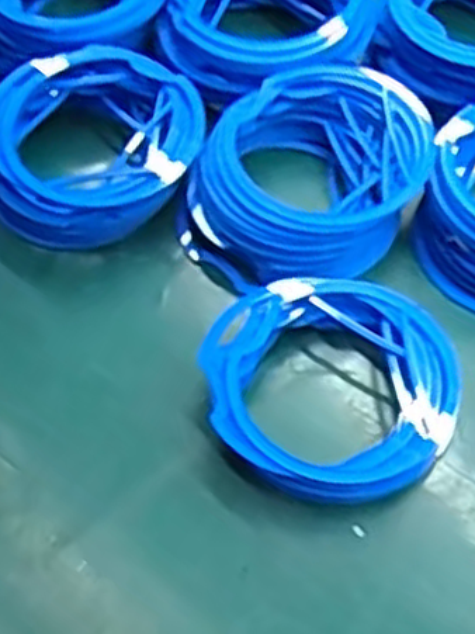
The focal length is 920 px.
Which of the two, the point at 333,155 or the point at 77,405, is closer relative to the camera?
the point at 77,405

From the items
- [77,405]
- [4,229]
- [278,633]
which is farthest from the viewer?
[4,229]

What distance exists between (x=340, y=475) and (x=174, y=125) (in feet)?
0.631

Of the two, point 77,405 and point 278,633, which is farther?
point 77,405

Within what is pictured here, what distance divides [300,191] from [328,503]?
0.174m

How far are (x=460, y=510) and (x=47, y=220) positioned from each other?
229 millimetres

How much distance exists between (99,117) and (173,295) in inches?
5.16

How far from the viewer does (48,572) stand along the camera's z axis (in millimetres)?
359

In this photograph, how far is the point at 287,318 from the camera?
40.7cm

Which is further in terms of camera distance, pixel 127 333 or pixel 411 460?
pixel 127 333

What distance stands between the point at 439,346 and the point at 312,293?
58 millimetres

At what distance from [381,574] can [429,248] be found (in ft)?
0.526

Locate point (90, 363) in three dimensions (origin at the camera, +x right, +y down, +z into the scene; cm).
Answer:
(-6.7, 2.1, 42.0)

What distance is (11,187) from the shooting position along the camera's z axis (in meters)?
0.444

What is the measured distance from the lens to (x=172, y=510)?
37.8 centimetres

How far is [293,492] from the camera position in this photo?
372 mm

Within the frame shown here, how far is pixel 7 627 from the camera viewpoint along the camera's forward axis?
34.4 cm

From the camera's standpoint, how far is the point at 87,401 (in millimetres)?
408

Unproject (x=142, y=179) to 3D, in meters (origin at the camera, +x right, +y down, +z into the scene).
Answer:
(-0.045, -0.063, 0.446)

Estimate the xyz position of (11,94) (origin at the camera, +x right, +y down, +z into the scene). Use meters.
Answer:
(-0.109, -0.105, 0.460)

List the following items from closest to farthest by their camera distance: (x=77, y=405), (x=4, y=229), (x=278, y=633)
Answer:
(x=278, y=633) → (x=77, y=405) → (x=4, y=229)

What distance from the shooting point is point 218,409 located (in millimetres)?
378

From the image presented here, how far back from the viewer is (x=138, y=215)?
1.448 feet
